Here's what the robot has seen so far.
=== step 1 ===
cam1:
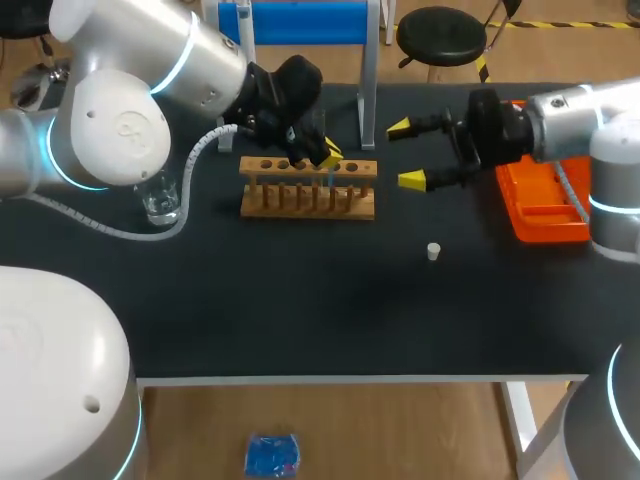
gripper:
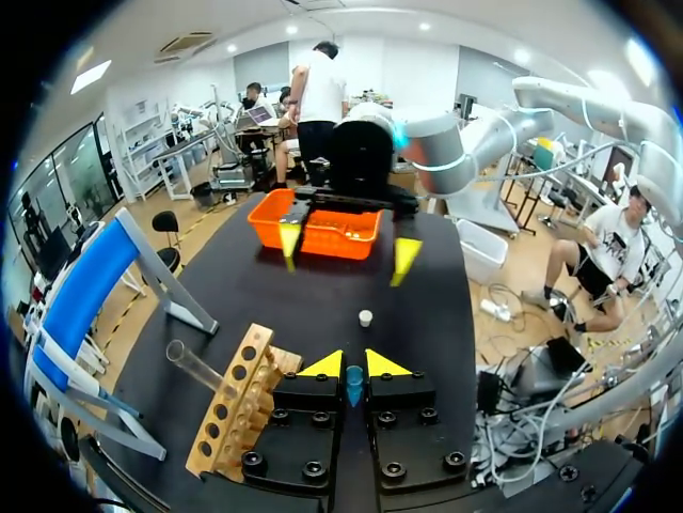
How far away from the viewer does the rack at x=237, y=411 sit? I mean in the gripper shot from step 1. Roughly 21.2 centimetres.
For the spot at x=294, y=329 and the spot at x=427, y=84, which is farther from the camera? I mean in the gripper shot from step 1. The spot at x=427, y=84.
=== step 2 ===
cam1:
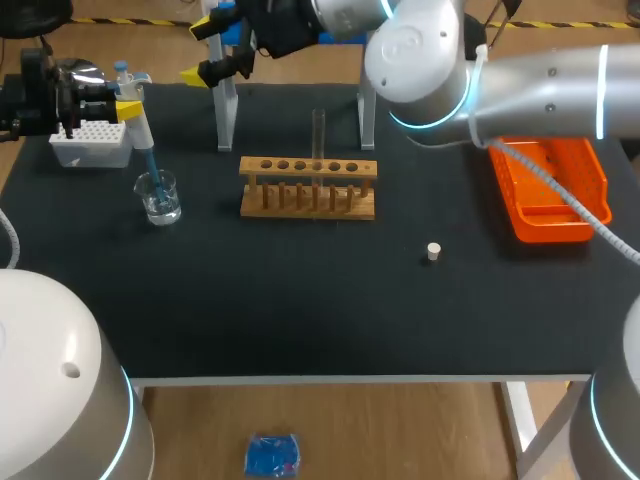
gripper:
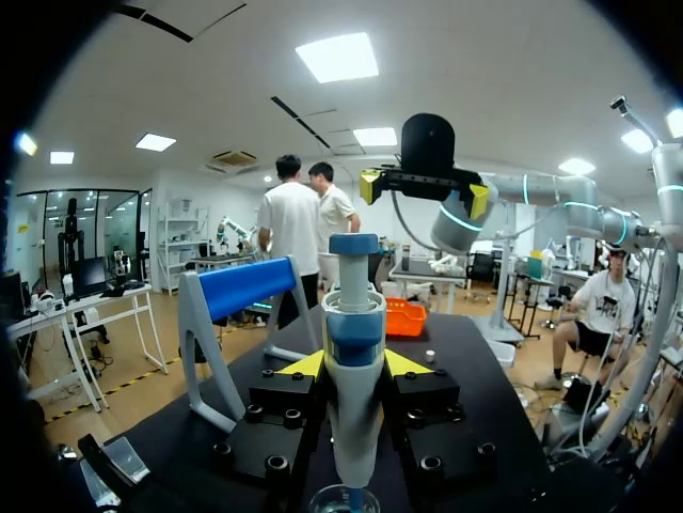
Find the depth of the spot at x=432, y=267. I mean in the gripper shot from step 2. Roughly 232.3 centimetres.
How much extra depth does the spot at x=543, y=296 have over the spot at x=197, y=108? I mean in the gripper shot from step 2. Roughly 148.9 centimetres.
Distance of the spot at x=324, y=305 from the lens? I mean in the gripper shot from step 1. Roughly 42.2 centimetres.
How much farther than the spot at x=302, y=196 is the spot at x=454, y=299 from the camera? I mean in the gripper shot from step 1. Roughly 21.1 centimetres.
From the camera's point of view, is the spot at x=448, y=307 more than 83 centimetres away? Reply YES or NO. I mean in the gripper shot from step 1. NO.
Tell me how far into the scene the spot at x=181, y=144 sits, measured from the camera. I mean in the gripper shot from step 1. Roughly 207.3 centimetres.
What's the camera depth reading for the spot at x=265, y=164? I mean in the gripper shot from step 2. Roughly 420.1 centimetres.
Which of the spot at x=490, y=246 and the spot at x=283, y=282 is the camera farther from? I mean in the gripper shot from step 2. The spot at x=490, y=246.
